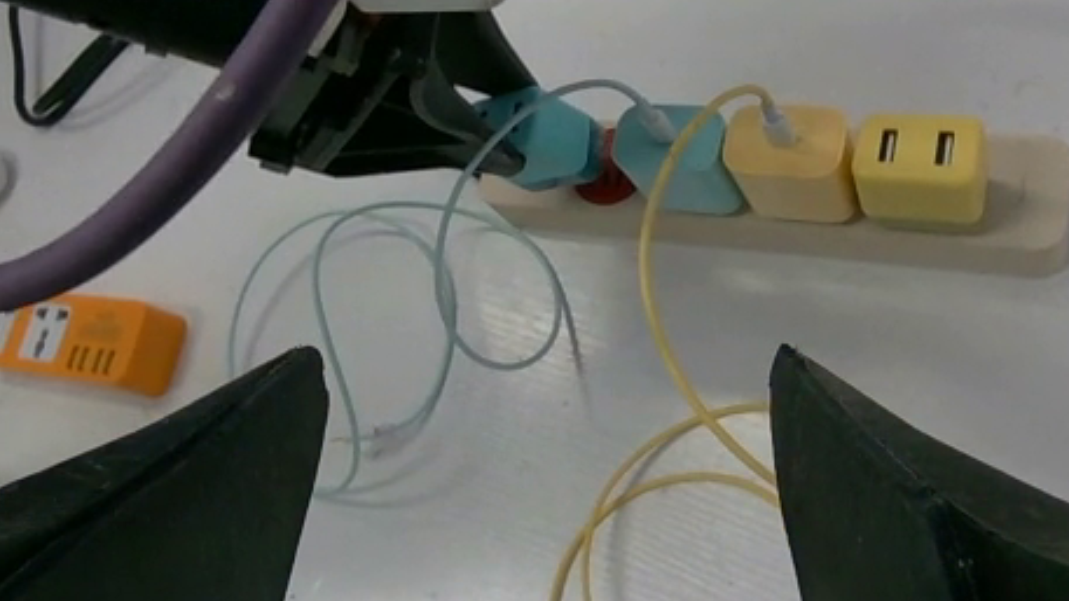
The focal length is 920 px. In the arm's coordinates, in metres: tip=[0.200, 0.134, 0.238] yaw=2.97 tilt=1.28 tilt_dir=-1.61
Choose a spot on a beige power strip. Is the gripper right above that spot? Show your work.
Beige power strip: at (1021, 239)
Spot straight below the gripper: (834, 517)
Gap right in the image ≈ 0.081 m
Gap up in the image ≈ 0.090 m
Image right, in the arm's axes = (cos(yaw), sin(yaw)) = (cos(2.97), sin(2.97)) = (-0.985, 0.171)
Image up, in the arm's axes = (-sin(yaw), cos(yaw)) = (-0.171, -0.985)
Move = gap right * image right + gap up * image up = 0.081 * (-0.985, 0.171) + 0.090 * (-0.171, -0.985) = (-0.095, -0.075) m
Target = tip + move = (0.200, 0.134) + (-0.095, -0.075) = (0.105, 0.059) m
Length of the move = sqrt((-0.095)^2 + (-0.075)^2) = 0.121 m
Lined up (within 0.02 m)? 0.121 >= 0.02, so no
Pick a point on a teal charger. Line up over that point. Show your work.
Teal charger: at (700, 188)
Spot straight below the gripper: (834, 517)
Gap right in the image ≈ -0.028 m
Gap up in the image ≈ 0.120 m
Image right, in the arm's axes = (cos(yaw), sin(yaw)) = (cos(2.97), sin(2.97)) = (-0.985, 0.171)
Image up, in the arm's axes = (-sin(yaw), cos(yaw)) = (-0.171, -0.985)
Move = gap right * image right + gap up * image up = -0.028 * (-0.985, 0.171) + 0.120 * (-0.171, -0.985) = (0.007, -0.123) m
Target = tip + move = (0.200, 0.134) + (0.007, -0.123) = (0.207, 0.011) m
Length of the move = sqrt(0.007^2 + (-0.123)^2) = 0.123 m
Already lined up (within 0.02 m)? 0.123 >= 0.02, so no
